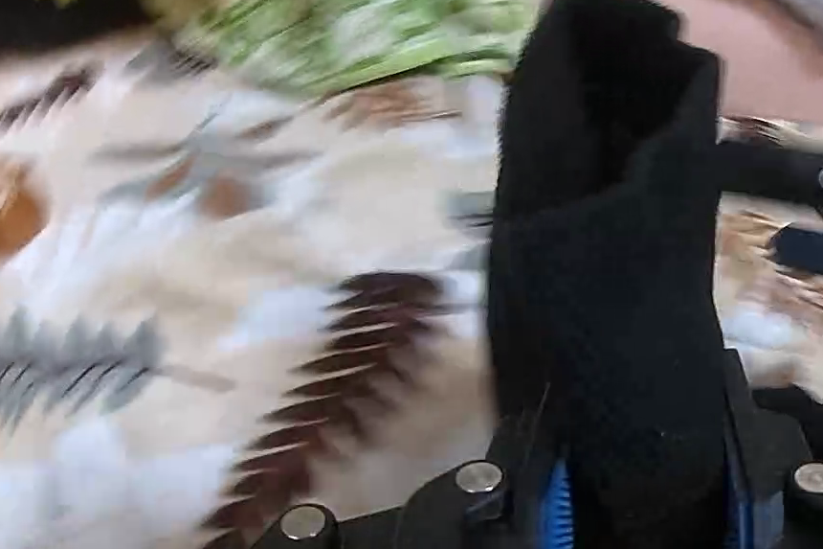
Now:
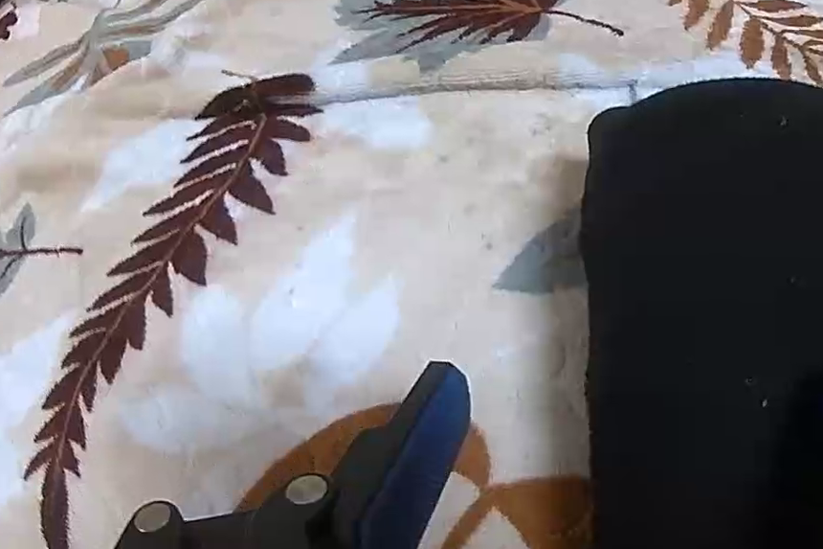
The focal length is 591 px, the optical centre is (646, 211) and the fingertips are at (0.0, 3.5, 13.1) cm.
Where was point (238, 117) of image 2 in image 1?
[376, 300]
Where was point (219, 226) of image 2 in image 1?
[375, 402]
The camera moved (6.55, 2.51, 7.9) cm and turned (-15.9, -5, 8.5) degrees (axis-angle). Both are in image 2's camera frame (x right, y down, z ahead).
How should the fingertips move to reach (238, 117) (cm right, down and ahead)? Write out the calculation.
Same point in image 1: (376, 300)
Lens distortion: too large to triangulate
Depth by eye: about 20.6 cm
Right of the camera: about -17.4 cm
Down from the camera: about -4.0 cm
Offset = (right, down, depth) - fingertips = (-17.4, -4.0, 20.6) - (0.0, 3.5, 13.1) = (-17.4, -7.5, 7.5) cm
Between the fingers? no
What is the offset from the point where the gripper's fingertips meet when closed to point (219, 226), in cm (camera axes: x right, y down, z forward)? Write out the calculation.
Same point in image 1: (375, 402)
Lens distortion: too large to triangulate
Depth by eye: about 17.1 cm
Right of the camera: about -15.3 cm
Down from the camera: about 0.6 cm
Offset = (right, down, depth) - fingertips = (-15.3, 0.6, 17.1) - (0.0, 3.5, 13.1) = (-15.3, -2.9, 4.0) cm
Between the fingers? no
